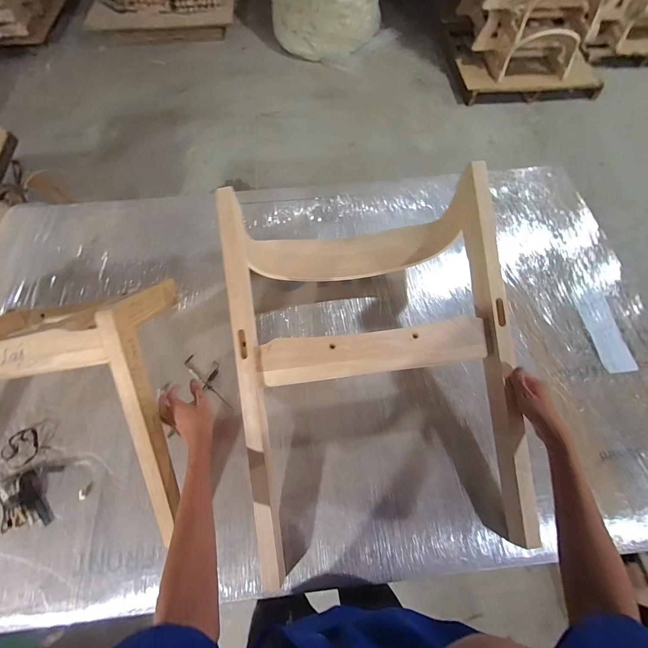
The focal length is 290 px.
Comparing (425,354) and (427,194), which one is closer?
(425,354)

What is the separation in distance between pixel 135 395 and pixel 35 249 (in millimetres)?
710

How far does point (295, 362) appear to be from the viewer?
540 mm

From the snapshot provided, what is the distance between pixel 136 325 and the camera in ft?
1.68

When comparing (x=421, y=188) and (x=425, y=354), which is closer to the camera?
(x=425, y=354)

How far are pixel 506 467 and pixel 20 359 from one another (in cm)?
87.0

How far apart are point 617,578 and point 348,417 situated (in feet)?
1.46

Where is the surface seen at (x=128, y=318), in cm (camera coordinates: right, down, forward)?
(-32.6, -0.9, 48.7)

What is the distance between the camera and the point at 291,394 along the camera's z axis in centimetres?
67.4

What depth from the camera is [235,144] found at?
2.23 meters

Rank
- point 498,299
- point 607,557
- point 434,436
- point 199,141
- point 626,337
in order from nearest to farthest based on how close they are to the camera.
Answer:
point 607,557, point 498,299, point 434,436, point 626,337, point 199,141

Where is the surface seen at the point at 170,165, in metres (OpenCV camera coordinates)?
(-1.095, -1.132, 2.085)

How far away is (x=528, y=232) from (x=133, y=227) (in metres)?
1.18

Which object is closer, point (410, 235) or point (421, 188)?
point (410, 235)

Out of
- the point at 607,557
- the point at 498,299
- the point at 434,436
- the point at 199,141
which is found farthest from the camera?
the point at 199,141

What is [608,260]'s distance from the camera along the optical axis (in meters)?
0.82

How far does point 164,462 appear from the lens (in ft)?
1.74

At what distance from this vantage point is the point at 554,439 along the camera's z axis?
0.47 m

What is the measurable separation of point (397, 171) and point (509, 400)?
5.658ft

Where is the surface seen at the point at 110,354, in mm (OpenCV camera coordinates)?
(-339, 48, 465)

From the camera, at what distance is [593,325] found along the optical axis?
0.73 meters

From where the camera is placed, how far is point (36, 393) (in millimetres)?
696

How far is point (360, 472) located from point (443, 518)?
0.600ft
